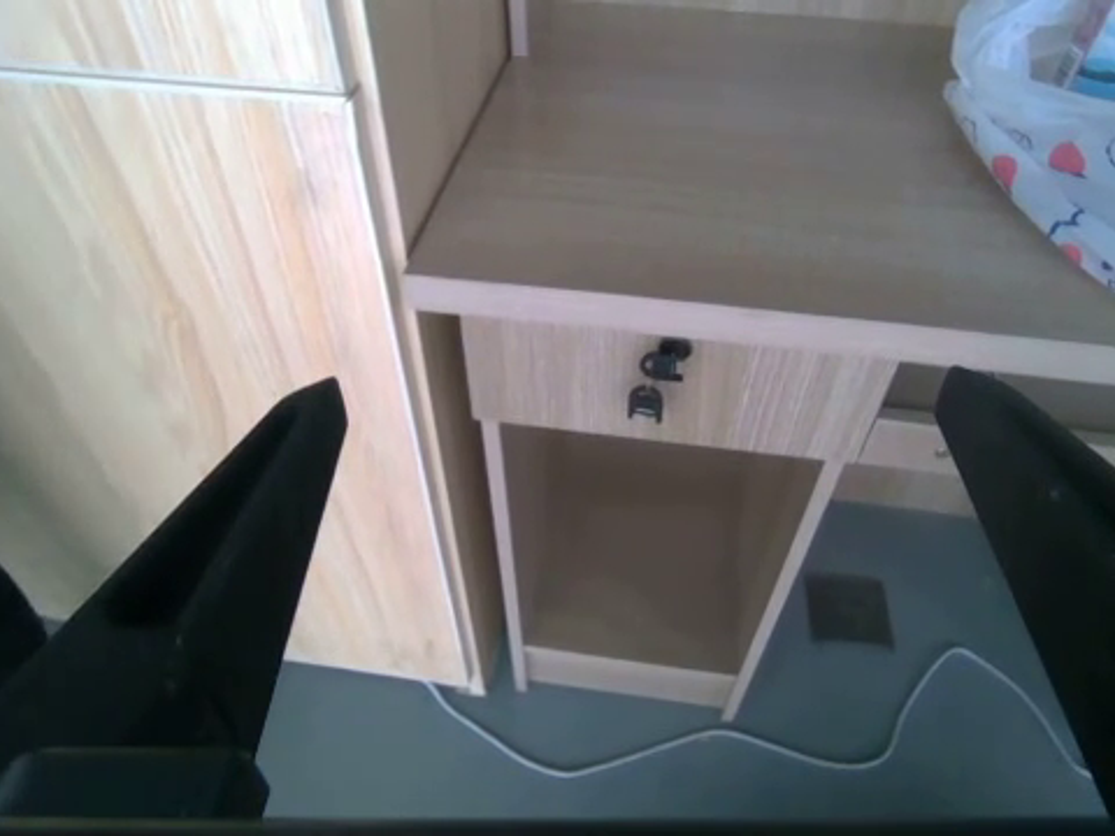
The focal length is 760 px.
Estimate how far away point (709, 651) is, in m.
0.89
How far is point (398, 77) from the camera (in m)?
0.41
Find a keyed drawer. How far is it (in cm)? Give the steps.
Position in the image: (781, 402)
Edges: (467, 367), (874, 412)
Apparent size = sqrt((874 - 467)^2 + (412 - 367)^2) = 409 px
Actual size ≈ 27.5 cm
Distance from the camera = focal length * actual size / apparent size = 760 * 27.5 / 409 = 51.1 cm
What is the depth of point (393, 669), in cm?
88.1
